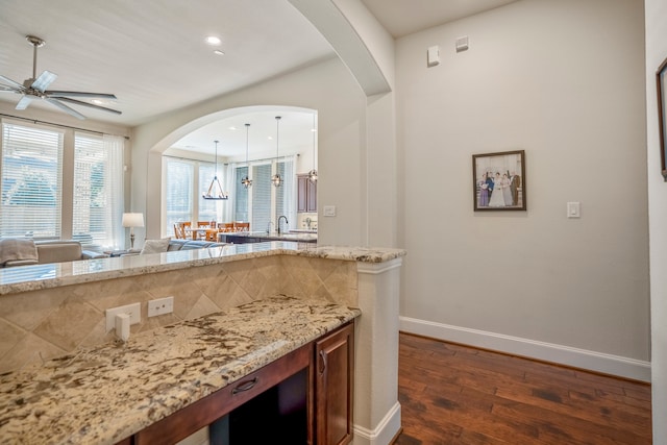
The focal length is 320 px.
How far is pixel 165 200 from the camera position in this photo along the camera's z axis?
27.8ft

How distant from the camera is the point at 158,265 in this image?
1214mm

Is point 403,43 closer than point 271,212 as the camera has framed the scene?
Yes

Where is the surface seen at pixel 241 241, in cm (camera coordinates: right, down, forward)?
(-168, 34, 585)

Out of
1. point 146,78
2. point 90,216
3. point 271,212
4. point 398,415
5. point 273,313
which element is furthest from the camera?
point 271,212

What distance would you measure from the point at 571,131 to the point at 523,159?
367 mm

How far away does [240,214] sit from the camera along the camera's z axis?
9.58m

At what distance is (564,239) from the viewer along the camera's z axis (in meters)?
2.52

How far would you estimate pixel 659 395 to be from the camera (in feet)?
4.35

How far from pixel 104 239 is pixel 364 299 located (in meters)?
6.45

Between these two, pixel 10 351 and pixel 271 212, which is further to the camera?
pixel 271 212

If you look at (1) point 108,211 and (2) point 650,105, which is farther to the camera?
(1) point 108,211

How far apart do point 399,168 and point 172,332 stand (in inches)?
101

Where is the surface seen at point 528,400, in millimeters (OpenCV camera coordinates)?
(1232, 1124, 2025)

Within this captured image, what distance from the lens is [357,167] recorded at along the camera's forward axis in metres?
3.33

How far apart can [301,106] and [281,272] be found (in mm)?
2607

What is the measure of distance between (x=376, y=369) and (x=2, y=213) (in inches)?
250

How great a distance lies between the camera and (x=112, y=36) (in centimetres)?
321

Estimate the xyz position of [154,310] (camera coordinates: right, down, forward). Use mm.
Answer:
(-670, 328, 1203)

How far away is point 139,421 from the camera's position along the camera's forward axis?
0.69 metres

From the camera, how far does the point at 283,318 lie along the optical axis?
4.47 ft

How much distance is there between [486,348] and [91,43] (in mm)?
4870

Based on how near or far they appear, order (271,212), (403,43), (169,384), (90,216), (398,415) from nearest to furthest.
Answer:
(169,384), (398,415), (403,43), (90,216), (271,212)
